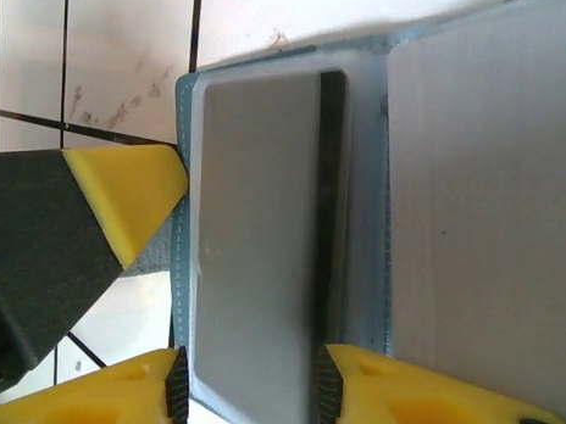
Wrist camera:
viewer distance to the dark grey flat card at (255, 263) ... 12 centimeters
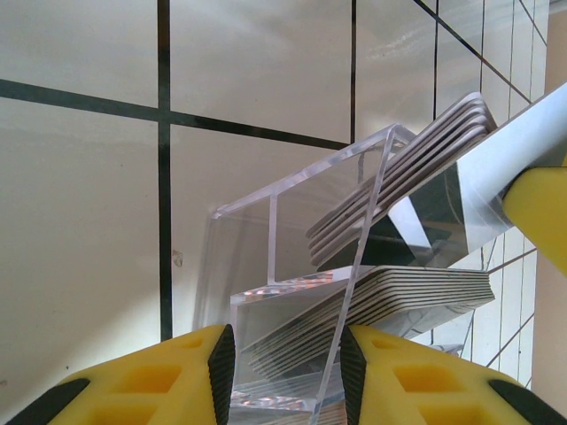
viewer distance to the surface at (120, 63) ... 10 centimeters
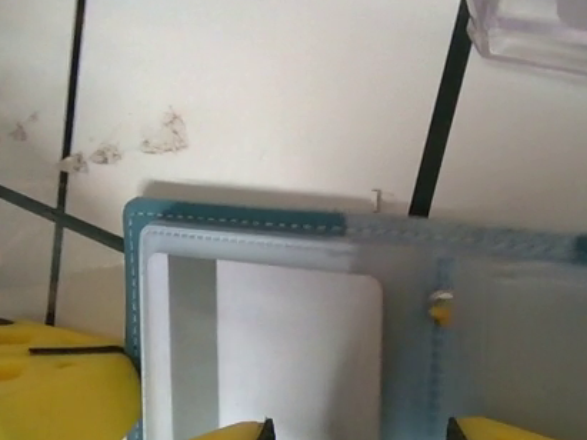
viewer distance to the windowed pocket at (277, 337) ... 11 centimeters
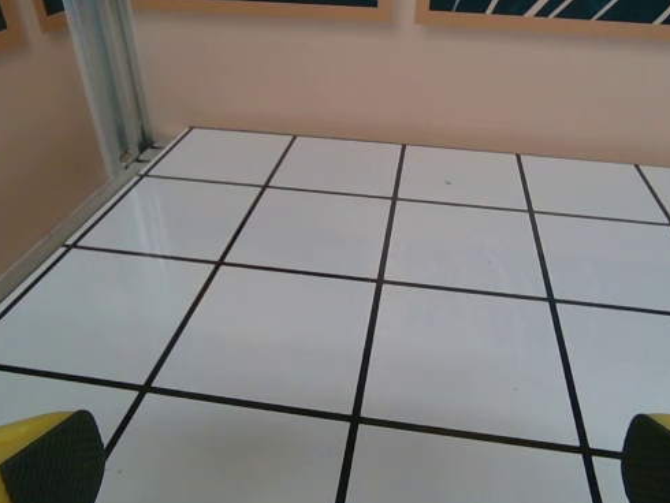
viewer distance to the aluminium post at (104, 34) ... 46 centimeters
